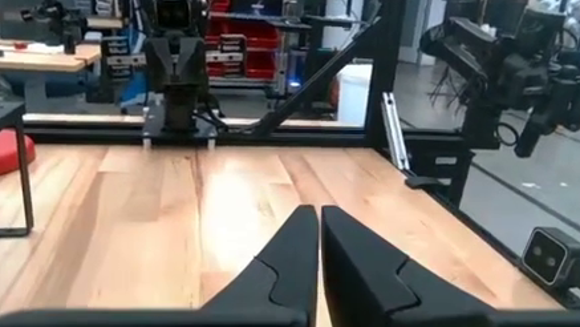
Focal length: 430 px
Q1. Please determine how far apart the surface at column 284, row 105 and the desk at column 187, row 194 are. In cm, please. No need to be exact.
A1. ~28 cm

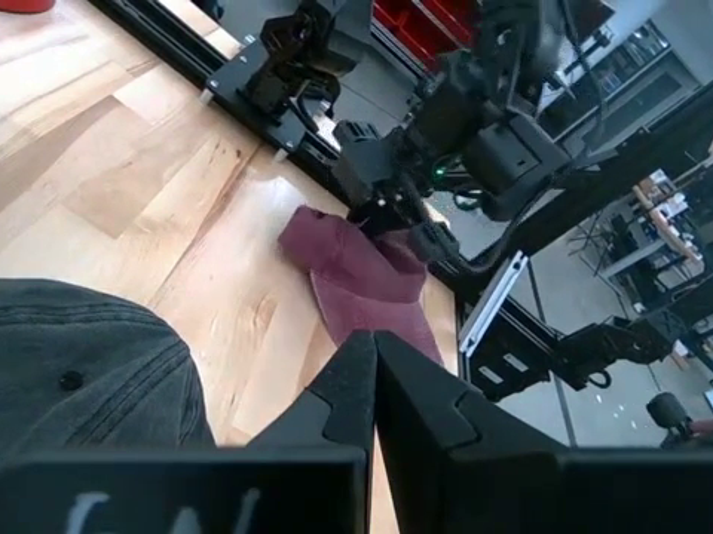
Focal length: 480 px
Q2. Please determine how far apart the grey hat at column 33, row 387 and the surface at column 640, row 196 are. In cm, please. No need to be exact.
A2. ~595 cm

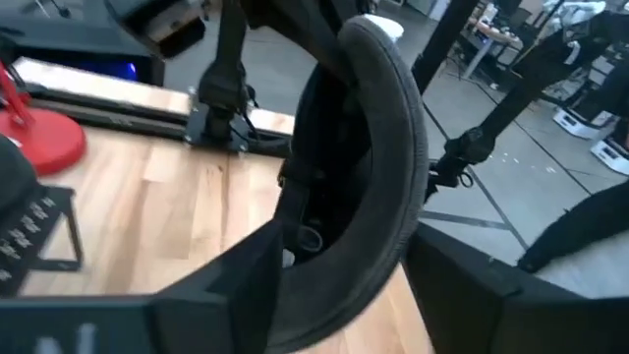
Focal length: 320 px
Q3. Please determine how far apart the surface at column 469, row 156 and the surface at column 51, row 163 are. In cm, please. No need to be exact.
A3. ~85 cm

